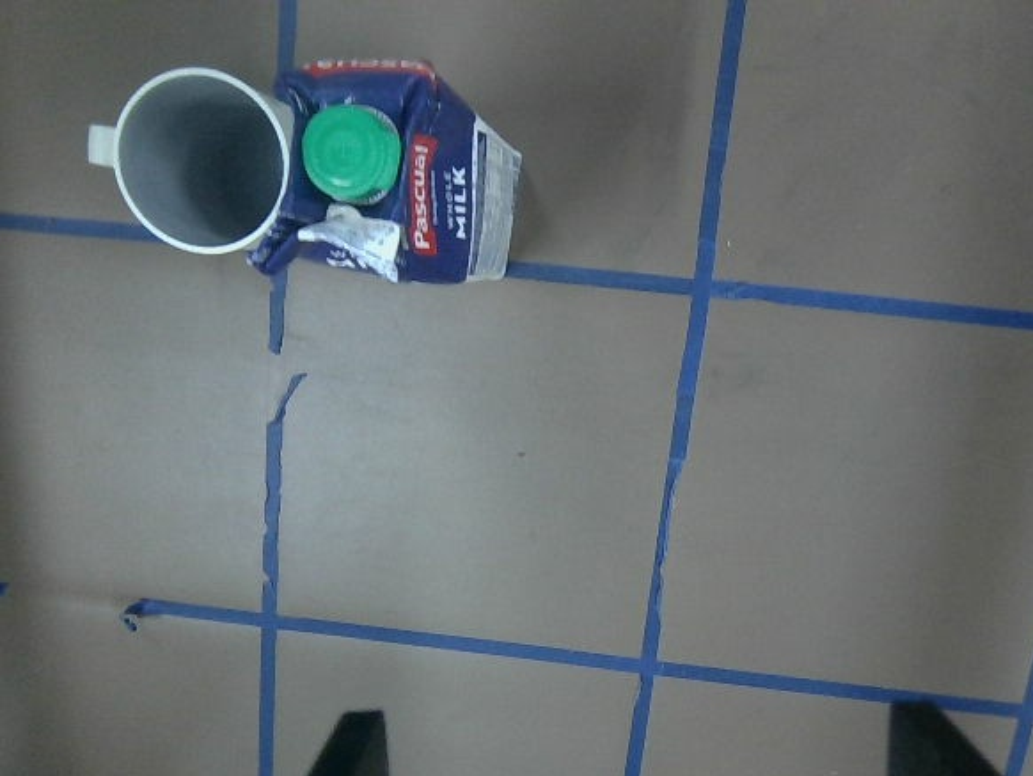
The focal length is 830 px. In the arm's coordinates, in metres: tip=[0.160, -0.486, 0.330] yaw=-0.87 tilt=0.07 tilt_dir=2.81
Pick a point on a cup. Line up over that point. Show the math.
Cup: pixel (205, 160)
Where the gripper would land: (628, 439)
Error right in the image: about -0.227 m
Error up in the image: about 0.162 m
Image right, in the arm's axes = (cos(yaw), sin(yaw)) = (cos(-0.87), sin(-0.87)) = (0.645, -0.764)
Image up, in the arm's axes = (-sin(yaw), cos(yaw)) = (0.764, 0.645)
Move = error right * image right + error up * image up = -0.227 * (0.645, -0.764) + 0.162 * (0.764, 0.645) = (-0.023, 0.278) m
Goal = tip + move = (0.160, -0.486) + (-0.023, 0.278) = (0.137, -0.208) m
Distance to move = sqrt((-0.023)^2 + 0.278^2) = 0.279 m
Lined up to begin with (within 0.02 m)? 0.279 >= 0.02, so no
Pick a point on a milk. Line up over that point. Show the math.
Milk: pixel (393, 197)
Where the gripper would land: (628, 439)
Error right in the image: about -0.077 m
Error up in the image: about 0.118 m
Image right, in the arm's axes = (cos(yaw), sin(yaw)) = (cos(-0.87), sin(-0.87)) = (0.645, -0.764)
Image up, in the arm's axes = (-sin(yaw), cos(yaw)) = (0.764, 0.645)
Move = error right * image right + error up * image up = -0.077 * (0.645, -0.764) + 0.118 * (0.764, 0.645) = (0.040, 0.135) m
Goal = tip + move = (0.160, -0.486) + (0.040, 0.135) = (0.200, -0.351) m
Distance to move = sqrt(0.040^2 + 0.135^2) = 0.141 m
Lined up to begin with (within 0.02 m)? 0.141 >= 0.02, so no
